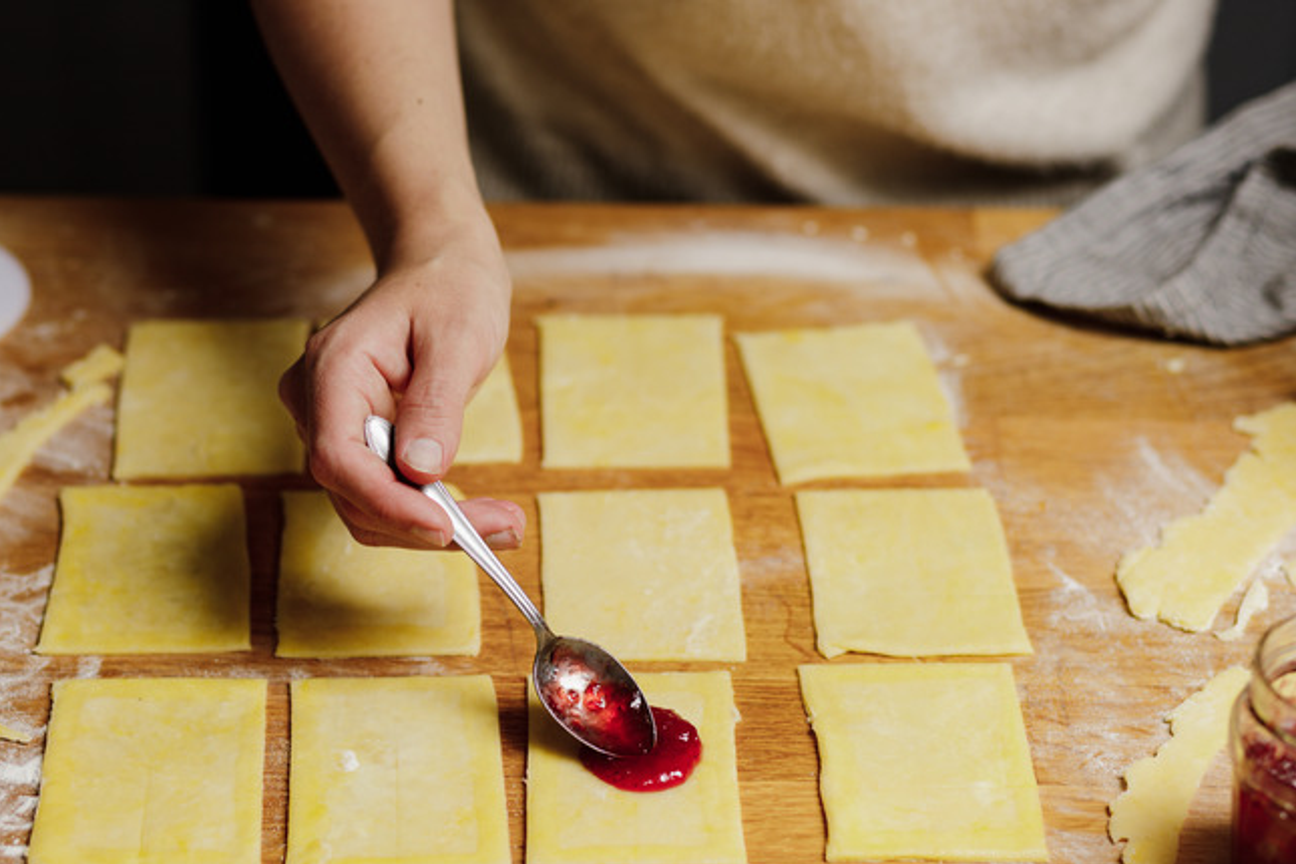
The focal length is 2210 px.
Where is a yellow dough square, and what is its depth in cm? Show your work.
Position in the image: (923, 762)
Endpoints: (802, 692), (1045, 838)
Size in pixels = sqrt((1045 - 802)^2 + (838 - 692)^2) = 283 px
True size: about 9.7 cm
Distance = focal length * true size / size in pixels = 2210 * 9.7 / 283 = 75.7 cm
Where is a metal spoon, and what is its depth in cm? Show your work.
Position in the image: (555, 658)
Endpoints: (366, 416), (639, 754)
Size in pixels = sqrt((639 - 366)^2 + (754 - 416)^2) = 434 px
True size: about 15.0 cm
Distance = focal length * true size / size in pixels = 2210 * 15.0 / 434 = 76.4 cm
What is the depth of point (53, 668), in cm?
78.9
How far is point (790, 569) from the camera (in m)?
0.838
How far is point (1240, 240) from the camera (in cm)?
97.8
